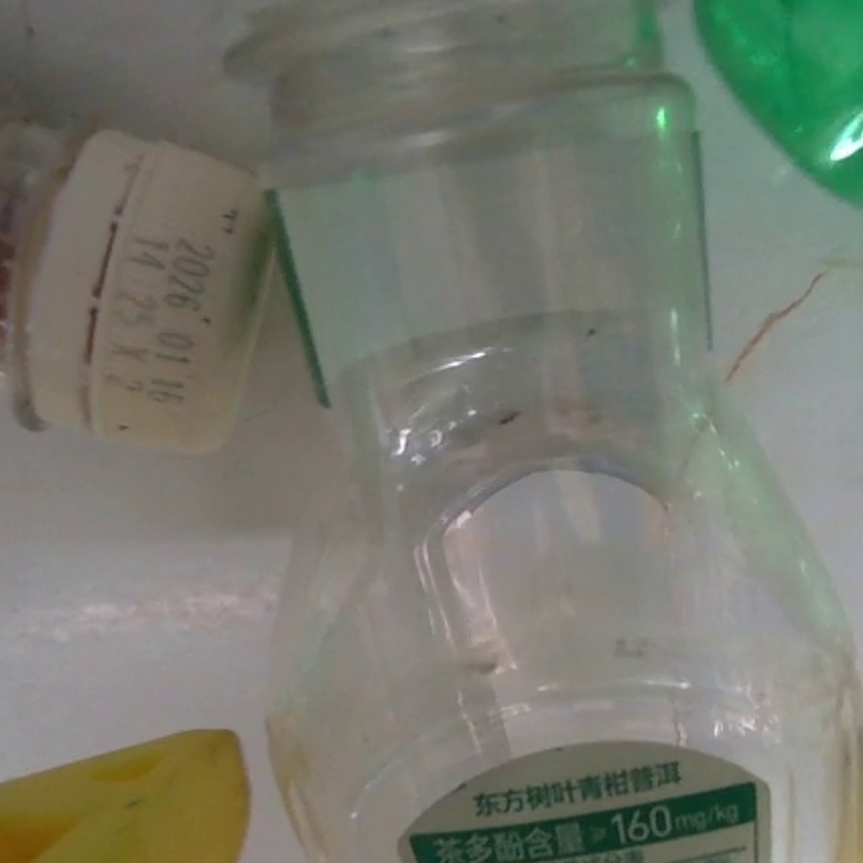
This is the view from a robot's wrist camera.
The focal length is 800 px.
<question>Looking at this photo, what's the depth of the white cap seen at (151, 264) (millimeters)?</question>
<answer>About 72 mm</answer>
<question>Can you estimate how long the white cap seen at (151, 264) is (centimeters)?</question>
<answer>About 3.0 cm</answer>
